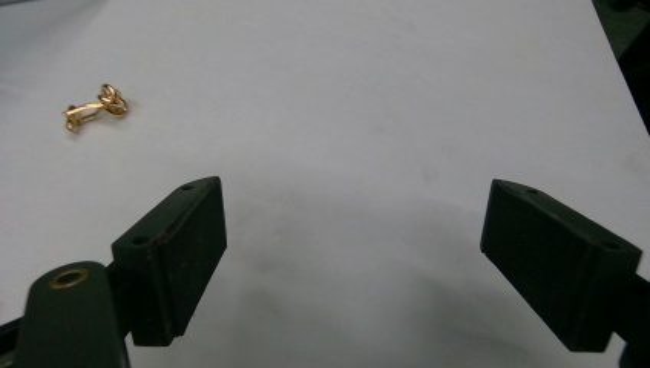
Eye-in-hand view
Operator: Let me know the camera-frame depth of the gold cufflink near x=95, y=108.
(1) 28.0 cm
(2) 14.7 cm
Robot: 2
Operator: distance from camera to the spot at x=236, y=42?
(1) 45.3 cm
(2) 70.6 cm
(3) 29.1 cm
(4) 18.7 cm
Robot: 4
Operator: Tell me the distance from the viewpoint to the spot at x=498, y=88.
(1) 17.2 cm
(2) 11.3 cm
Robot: 1
